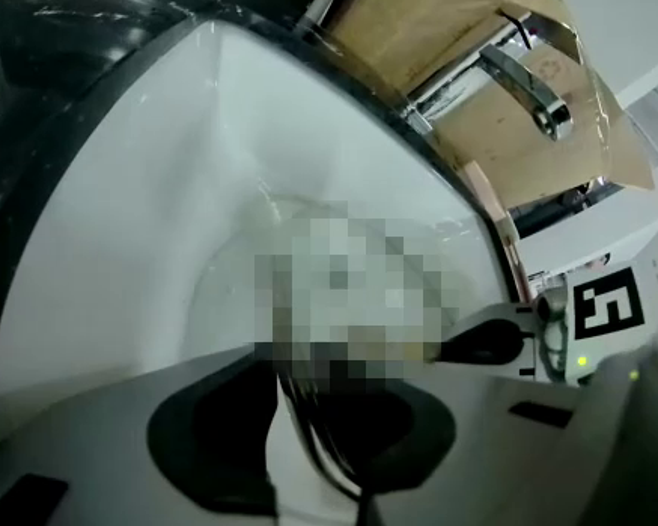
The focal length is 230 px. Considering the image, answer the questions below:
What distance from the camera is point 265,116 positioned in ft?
0.54

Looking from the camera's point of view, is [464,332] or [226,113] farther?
[464,332]

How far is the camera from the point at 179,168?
10.5 centimetres

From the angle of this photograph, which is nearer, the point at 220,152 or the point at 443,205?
the point at 220,152

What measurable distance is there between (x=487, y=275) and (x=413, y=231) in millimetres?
139

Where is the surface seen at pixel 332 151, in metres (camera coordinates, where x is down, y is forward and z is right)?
(-0.109, 0.208, 0.005)

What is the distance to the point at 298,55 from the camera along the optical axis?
0.12 m

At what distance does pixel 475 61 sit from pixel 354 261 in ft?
0.87

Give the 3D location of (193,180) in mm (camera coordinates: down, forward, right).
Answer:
(-52, 122, -86)

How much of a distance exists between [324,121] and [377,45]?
6.36 inches

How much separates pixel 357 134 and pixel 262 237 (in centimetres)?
13.4

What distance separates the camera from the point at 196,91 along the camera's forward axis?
0.11 metres

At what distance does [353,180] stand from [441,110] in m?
0.13

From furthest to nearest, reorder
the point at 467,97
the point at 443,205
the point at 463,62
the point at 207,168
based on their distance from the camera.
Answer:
the point at 443,205
the point at 467,97
the point at 463,62
the point at 207,168

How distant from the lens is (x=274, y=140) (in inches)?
7.32

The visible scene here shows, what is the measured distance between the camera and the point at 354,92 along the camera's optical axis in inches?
5.97

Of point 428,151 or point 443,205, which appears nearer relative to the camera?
point 428,151

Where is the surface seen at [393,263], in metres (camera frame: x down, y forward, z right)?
(0.001, 0.339, 0.096)

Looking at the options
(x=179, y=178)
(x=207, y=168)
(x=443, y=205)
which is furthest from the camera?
(x=443, y=205)

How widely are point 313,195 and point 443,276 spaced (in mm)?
246

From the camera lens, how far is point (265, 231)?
0.692 ft

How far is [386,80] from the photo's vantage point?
235 mm

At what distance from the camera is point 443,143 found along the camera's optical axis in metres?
0.29
